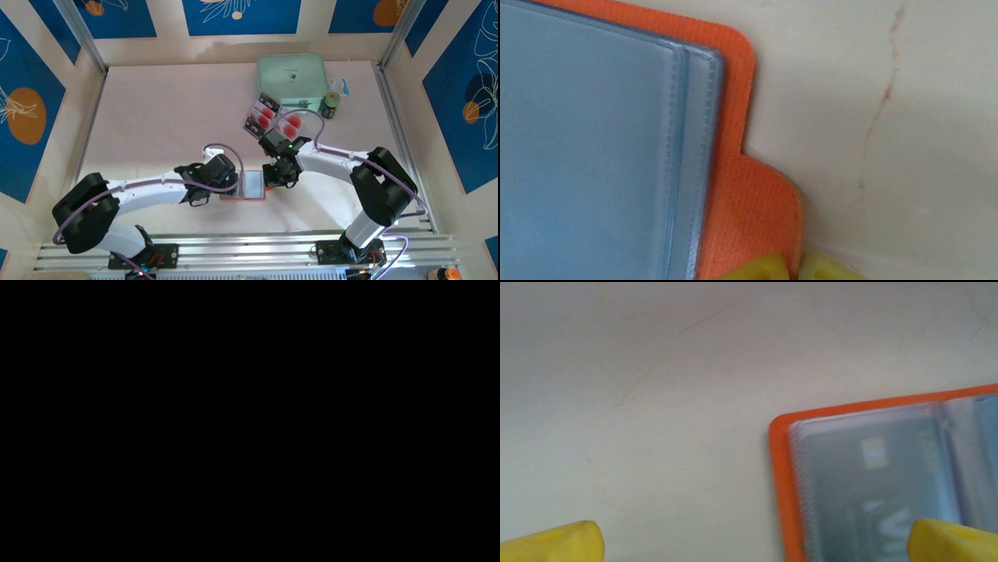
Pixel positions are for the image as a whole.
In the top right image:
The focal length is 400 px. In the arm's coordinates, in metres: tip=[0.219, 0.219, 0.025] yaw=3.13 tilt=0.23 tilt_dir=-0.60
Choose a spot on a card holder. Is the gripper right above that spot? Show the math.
Card holder: pixel (586, 183)
Going straight down, the gripper lands at: (803, 243)
Error right in the picture ≈ -0.057 m
Error up in the picture ≈ 0.015 m
Picture right, in the arm's axes = (cos(yaw), sin(yaw)) = (cos(3.13), sin(3.13)) = (-1.000, 0.012)
Picture up, in the arm's axes = (-sin(yaw), cos(yaw)) = (-0.012, -1.000)
Move = error right × picture right + error up × picture up = -0.057 × (-1.000, 0.012) + 0.015 × (-0.012, -1.000) = (0.057, -0.016) m
Goal = tip + move = (0.219, 0.219) + (0.057, -0.016) = (0.276, 0.203) m
Length of the move = √(0.057² + (-0.016)²) = 0.059 m
Lined up (within 0.02 m)? 0.059 ≥ 0.02, so no
